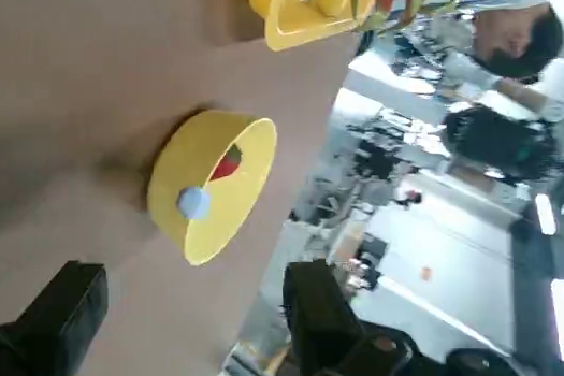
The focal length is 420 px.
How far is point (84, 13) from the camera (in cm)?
18.2
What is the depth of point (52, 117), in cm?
19.3
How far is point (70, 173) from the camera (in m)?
0.22
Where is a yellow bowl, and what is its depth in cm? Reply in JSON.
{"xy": [202, 235], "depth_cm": 32.5}
